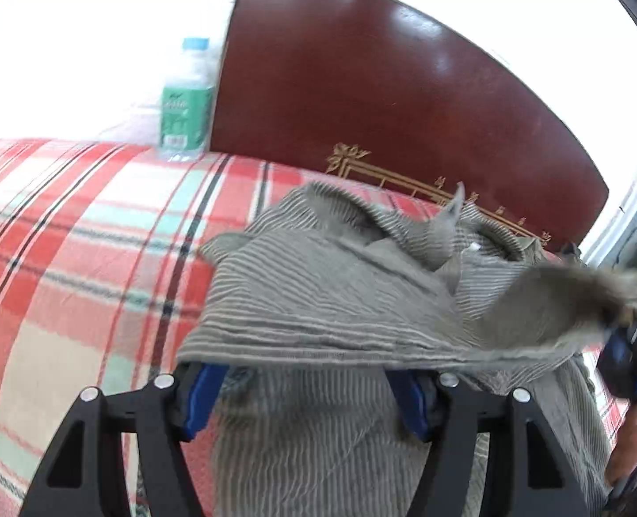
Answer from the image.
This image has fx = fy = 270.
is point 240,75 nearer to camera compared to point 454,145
yep
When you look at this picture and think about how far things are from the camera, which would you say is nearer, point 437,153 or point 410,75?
point 410,75
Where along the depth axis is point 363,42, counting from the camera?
26.6 cm
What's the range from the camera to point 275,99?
31.4 cm
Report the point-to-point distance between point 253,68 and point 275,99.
5.4 cm
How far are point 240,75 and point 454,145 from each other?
32.3 cm
